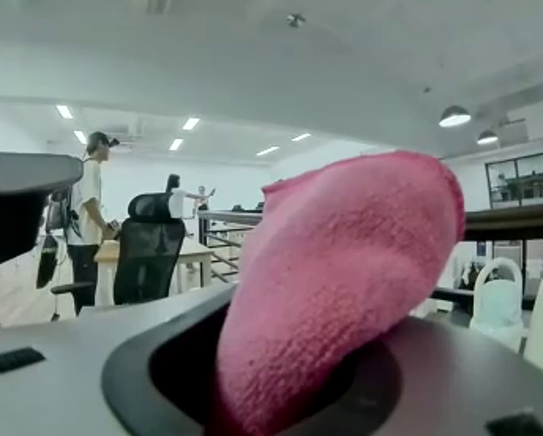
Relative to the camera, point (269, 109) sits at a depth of 2.907 metres.
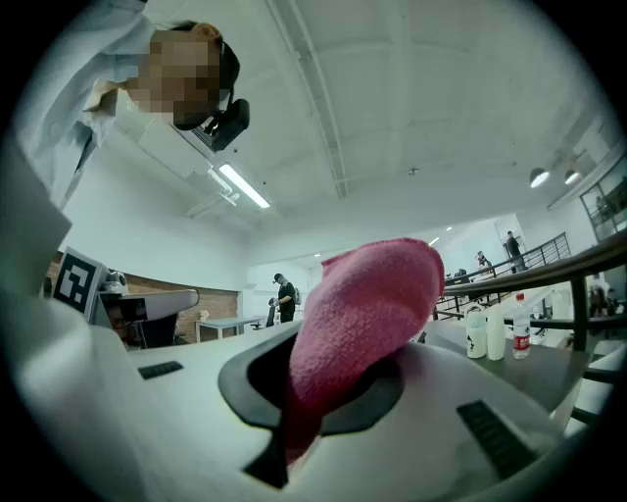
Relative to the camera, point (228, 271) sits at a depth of 3.229 metres.
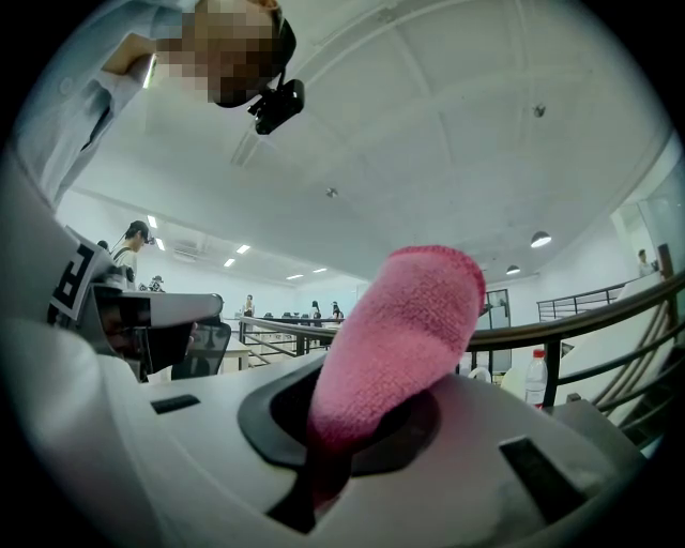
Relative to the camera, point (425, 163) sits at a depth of 2.292 metres.
